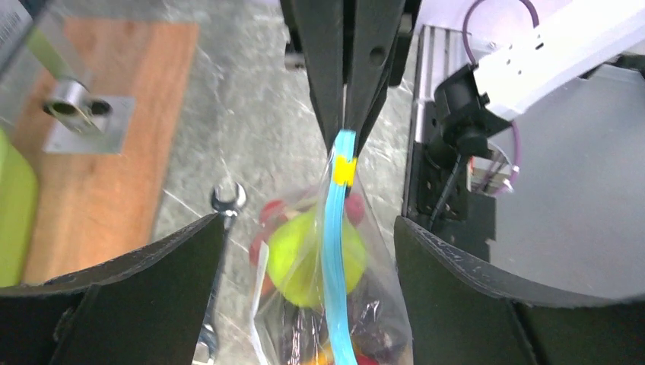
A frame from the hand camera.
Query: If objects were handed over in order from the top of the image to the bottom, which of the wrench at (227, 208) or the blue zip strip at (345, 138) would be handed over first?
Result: the blue zip strip
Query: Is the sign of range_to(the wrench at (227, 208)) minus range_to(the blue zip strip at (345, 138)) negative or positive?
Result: positive
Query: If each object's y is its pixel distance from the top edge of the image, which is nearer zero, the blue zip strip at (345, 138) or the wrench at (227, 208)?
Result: the blue zip strip
